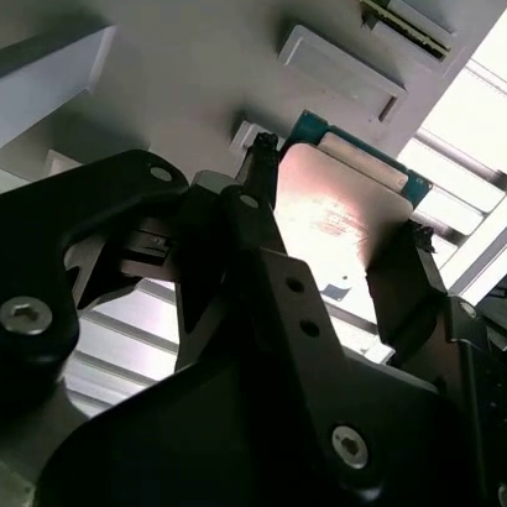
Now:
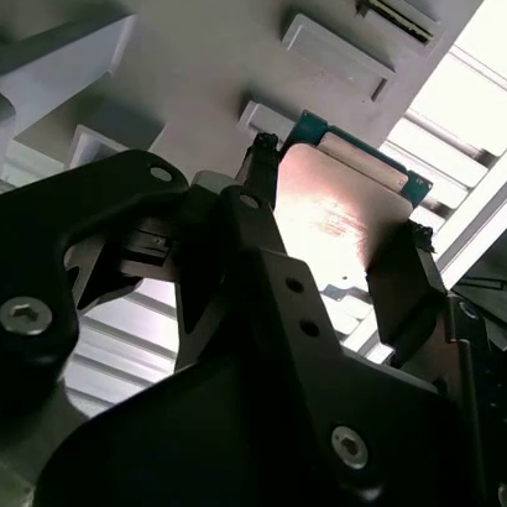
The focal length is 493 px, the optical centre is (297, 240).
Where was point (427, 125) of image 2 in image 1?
[440, 146]
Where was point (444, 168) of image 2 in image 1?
[458, 192]
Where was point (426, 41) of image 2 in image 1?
[441, 57]
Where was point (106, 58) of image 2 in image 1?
[84, 74]
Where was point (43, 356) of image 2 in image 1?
on the gripper
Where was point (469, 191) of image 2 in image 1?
[484, 216]
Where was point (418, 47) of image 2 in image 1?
[432, 63]
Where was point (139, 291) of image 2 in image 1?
[125, 321]
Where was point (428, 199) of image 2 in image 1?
[439, 225]
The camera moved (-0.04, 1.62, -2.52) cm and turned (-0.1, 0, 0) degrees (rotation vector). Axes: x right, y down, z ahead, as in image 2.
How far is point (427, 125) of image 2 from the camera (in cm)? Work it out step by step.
Same point in image 1: (440, 146)
Lens distortion: small
With the camera's turn undone = (440, 146) rotated by (0.1, 0, 0) degrees = (440, 145)
Shift in y = 145 - 125 = 20 px
Pixels from centre = 145 - 240 = -95 px
Depth = (focal length · move down - pixels from centre · move ahead) / shift = (493 · 1.62 - (-95) · (-2.52)) / 20 = (798.66 - 239.4) / 20 = 559.26 / 20 = 28.0 cm
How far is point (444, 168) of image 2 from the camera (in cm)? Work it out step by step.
Same point in image 1: (458, 192)
Lens distortion: small
With the camera's turn undone = (458, 192) rotated by (0.1, 0, 0) degrees = (458, 191)
Shift in y = 191 - 168 = 23 px
Pixels from centre = 191 - 240 = -49 px
Depth = (focal length · move down - pixels from centre · move ahead) / shift = (493 · 1.62 - (-49) · (-2.52)) / 23 = (798.66 - 123.48) / 23 = 675.18 / 23 = 29.4 cm
